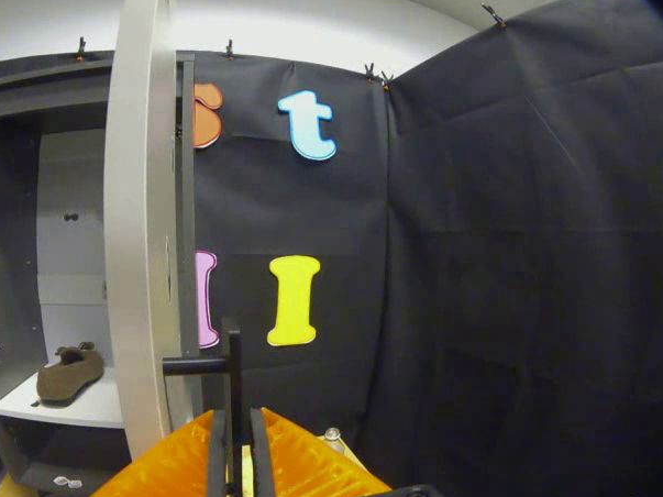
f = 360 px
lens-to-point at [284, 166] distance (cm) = 102.2
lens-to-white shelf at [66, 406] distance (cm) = 41.0
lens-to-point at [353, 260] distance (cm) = 111.1
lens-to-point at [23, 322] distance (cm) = 49.6
